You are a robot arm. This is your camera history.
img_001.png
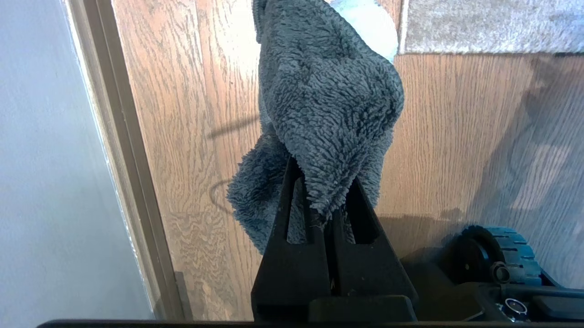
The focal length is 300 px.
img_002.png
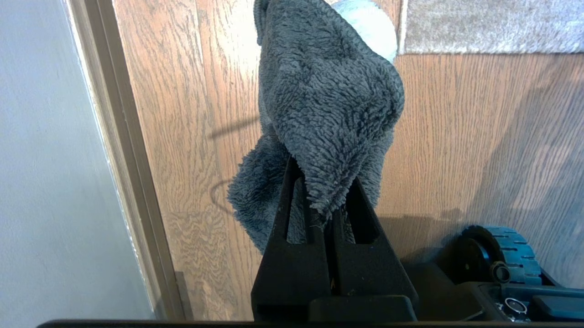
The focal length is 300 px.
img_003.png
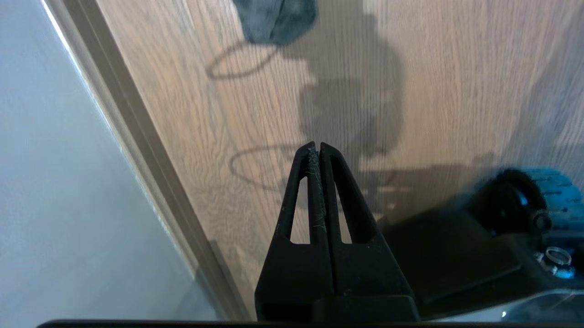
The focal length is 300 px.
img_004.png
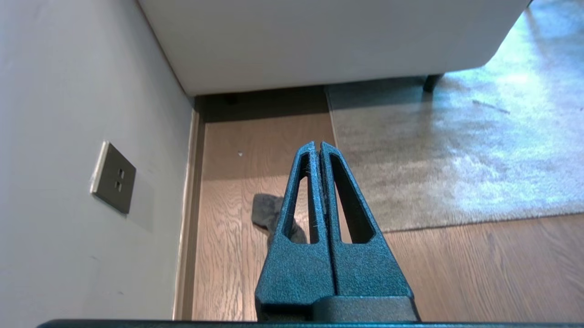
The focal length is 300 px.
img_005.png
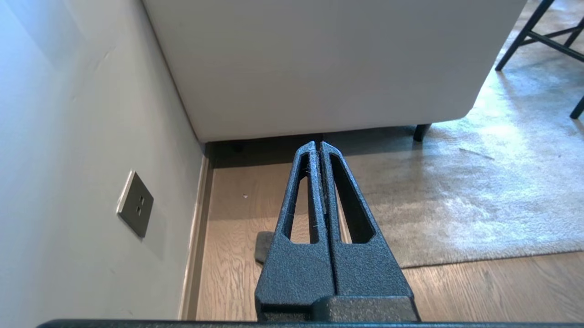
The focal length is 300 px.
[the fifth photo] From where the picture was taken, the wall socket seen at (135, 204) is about 51 centimeters away.
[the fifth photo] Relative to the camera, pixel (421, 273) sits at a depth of 78 centimeters.
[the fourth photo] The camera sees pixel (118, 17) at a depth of 50 centimeters.
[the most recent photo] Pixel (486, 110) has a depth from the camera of 117 centimeters.
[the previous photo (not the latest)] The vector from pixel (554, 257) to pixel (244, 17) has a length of 91 centimeters.
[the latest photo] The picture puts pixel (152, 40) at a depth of 64 centimeters.
